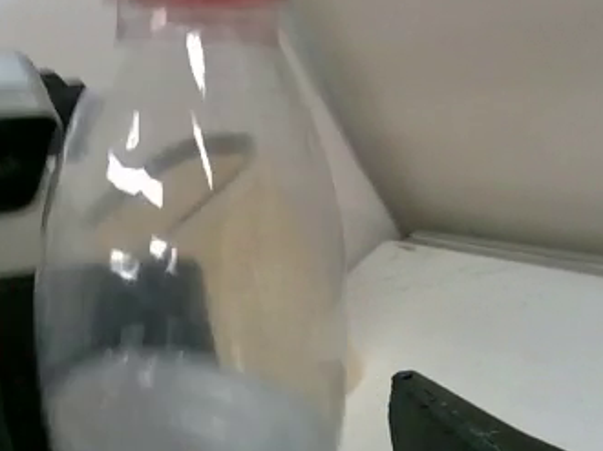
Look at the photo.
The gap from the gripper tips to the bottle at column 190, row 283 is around 3.0 cm.
